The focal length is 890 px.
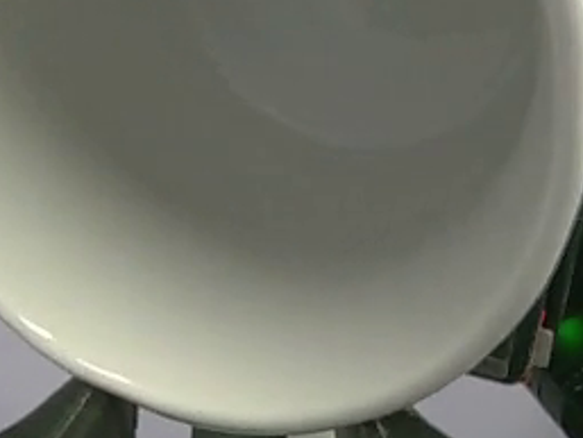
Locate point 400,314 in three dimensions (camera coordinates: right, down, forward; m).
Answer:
(0.014, 0.012, 0.114)

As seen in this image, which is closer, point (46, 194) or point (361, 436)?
point (361, 436)

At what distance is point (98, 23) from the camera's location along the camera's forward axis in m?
0.13

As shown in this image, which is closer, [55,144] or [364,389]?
[364,389]

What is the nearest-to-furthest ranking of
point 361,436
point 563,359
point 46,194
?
1. point 361,436
2. point 46,194
3. point 563,359

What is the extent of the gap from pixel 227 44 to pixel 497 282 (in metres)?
0.07

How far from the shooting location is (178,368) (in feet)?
0.39

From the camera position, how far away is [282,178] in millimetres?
143

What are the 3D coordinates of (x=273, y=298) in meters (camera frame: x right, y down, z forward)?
(-0.003, 0.011, 0.127)

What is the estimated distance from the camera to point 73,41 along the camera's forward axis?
13.1 cm

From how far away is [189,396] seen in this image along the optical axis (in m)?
0.12

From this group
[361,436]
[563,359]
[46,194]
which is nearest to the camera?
[361,436]

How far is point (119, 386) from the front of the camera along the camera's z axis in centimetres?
11.8

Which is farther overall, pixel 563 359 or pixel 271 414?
pixel 563 359

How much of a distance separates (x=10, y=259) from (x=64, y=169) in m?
0.02

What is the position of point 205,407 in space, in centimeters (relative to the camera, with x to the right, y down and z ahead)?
(-1.1, 2.5, 11.5)

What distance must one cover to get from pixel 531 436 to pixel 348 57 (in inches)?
26.19

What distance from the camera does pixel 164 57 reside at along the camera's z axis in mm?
141

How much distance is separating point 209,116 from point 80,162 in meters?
0.02

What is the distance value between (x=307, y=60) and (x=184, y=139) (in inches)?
0.94

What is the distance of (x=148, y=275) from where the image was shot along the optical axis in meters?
0.13

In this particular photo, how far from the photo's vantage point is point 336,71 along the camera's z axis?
0.15m

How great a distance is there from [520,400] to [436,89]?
639mm
